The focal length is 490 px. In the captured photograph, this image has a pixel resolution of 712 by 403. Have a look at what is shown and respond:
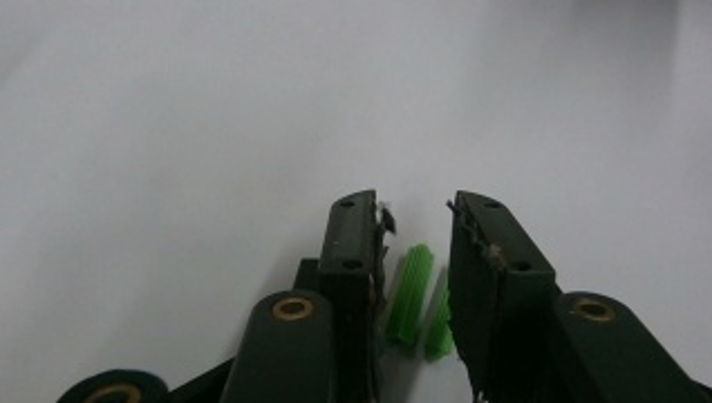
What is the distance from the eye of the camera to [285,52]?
15.2 centimetres

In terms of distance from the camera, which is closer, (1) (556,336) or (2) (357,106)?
(1) (556,336)

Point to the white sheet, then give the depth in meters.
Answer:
[173, 117], 0.137 meters

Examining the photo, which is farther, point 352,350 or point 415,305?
point 415,305

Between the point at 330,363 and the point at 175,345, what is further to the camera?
the point at 175,345

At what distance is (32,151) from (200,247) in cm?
5.2

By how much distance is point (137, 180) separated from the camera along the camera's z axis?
127 millimetres

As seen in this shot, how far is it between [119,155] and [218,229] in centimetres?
3.4

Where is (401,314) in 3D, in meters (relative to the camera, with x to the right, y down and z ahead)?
(0.011, 0.027, 0.114)

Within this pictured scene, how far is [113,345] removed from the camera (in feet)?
0.35

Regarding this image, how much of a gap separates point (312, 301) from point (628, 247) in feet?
0.34

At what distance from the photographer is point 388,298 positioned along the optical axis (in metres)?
0.12

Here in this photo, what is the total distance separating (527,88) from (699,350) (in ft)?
0.30

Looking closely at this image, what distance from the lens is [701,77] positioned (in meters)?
0.17

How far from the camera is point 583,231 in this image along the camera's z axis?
135 millimetres

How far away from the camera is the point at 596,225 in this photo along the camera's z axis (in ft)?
0.45

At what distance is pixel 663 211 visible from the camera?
0.14 meters

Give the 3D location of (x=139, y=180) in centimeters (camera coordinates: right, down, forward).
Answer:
(-5.6, -0.5, 12.7)
